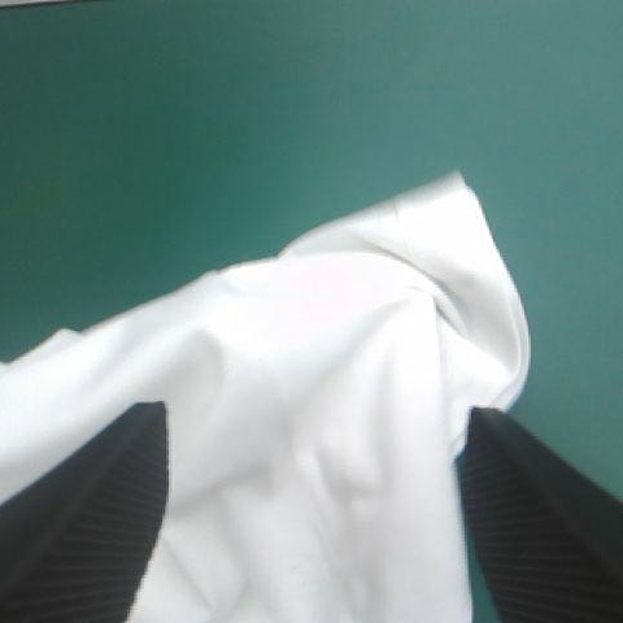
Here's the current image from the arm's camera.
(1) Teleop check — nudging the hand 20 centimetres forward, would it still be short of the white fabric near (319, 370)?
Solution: No.
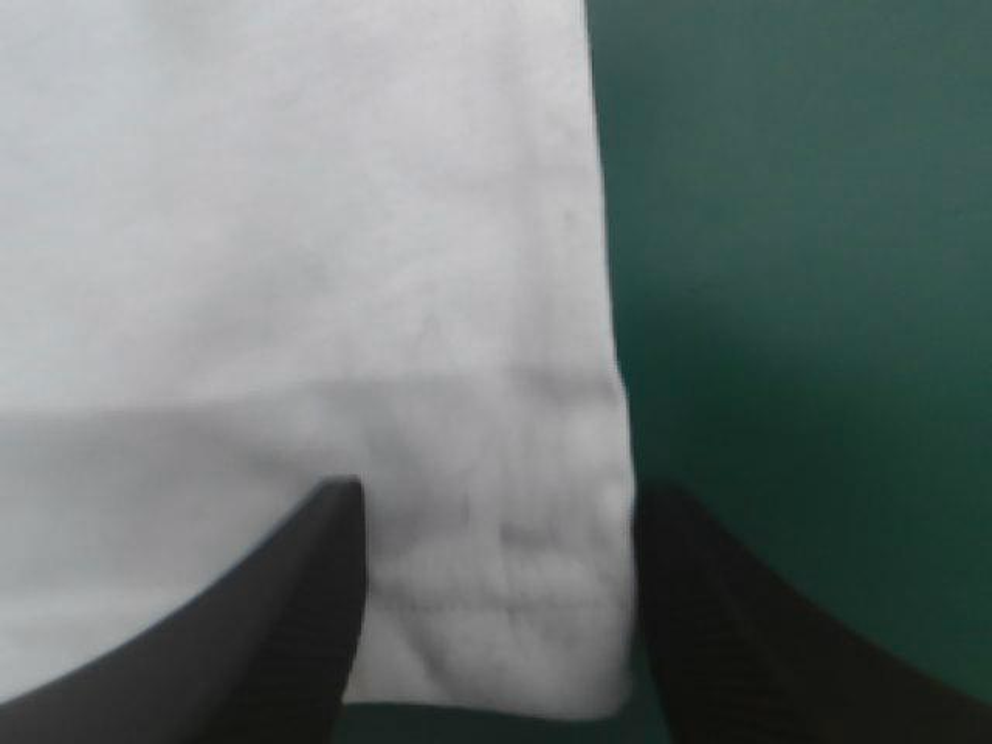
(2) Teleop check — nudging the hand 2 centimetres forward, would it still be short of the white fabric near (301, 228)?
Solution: No.
